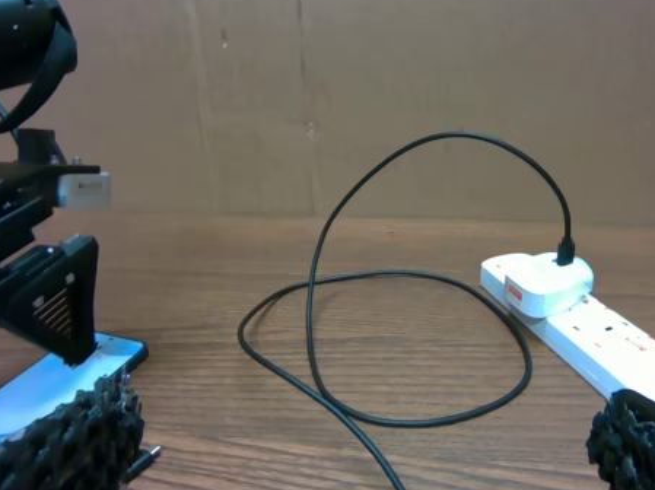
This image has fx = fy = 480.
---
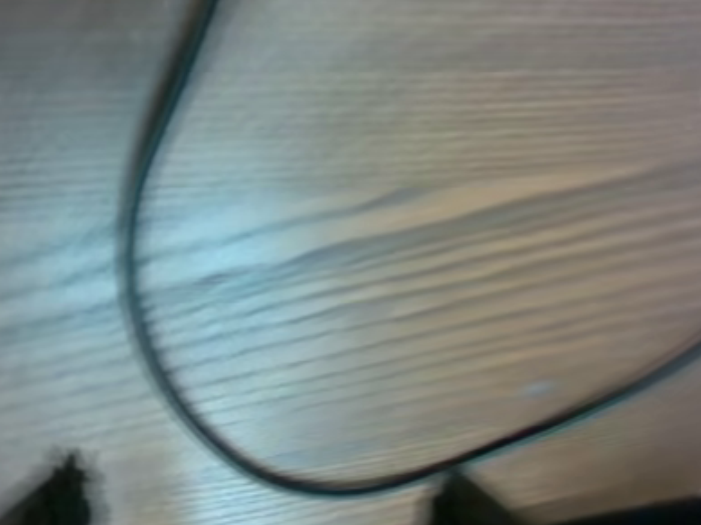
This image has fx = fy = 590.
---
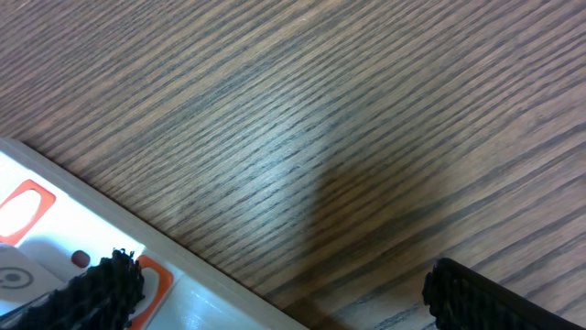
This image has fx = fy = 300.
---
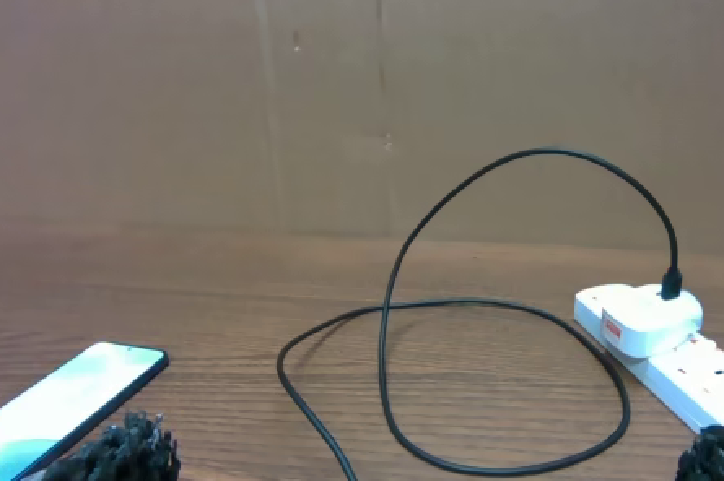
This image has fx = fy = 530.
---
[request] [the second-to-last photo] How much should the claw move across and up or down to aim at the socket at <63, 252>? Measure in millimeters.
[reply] left 78 and up 1
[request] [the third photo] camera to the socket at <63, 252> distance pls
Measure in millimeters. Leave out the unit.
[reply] 101
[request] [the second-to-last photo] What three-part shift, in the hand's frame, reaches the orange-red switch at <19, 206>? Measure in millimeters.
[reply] left 97, up 13 and forward 17
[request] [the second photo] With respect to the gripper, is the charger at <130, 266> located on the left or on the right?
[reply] left
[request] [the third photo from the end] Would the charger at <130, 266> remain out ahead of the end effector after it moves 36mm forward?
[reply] yes
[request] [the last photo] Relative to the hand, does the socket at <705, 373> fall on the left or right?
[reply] right
